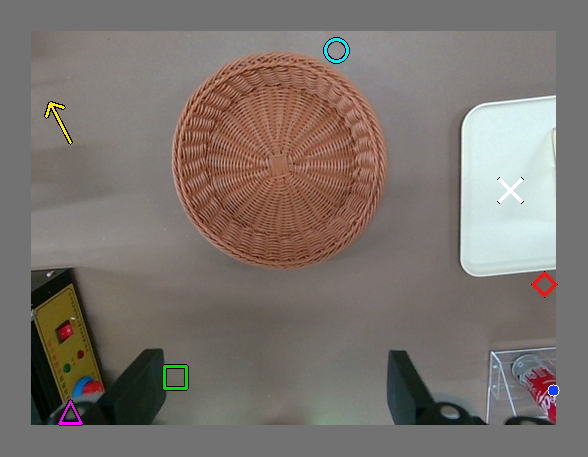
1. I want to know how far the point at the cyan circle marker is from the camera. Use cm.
Roughly 52.2 centimetres
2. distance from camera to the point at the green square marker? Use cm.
Roughly 69.0 centimetres
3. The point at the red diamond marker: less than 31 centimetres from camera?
No
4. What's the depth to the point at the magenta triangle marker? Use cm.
Roughly 10.5 centimetres
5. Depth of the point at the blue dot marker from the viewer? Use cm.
Roughly 54.3 centimetres
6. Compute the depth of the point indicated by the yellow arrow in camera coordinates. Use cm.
Roughly 56.7 centimetres
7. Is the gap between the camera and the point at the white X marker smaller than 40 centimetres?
No
